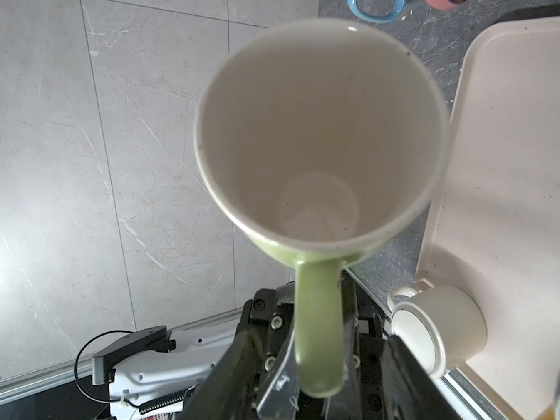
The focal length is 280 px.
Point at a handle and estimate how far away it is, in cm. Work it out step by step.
Position in the image: (319, 326)
Edge pixels: (293, 328), (343, 329)
Apparent size = √((343 − 293)² + (329 − 328)²) = 50 px
Real size ≈ 1.4 cm
Depth = focal length × real size / apparent size = 280 × 1.4 / 50 = 7.8 cm
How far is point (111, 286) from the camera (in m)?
0.654
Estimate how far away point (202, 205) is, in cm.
69.9
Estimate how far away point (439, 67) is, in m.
0.362
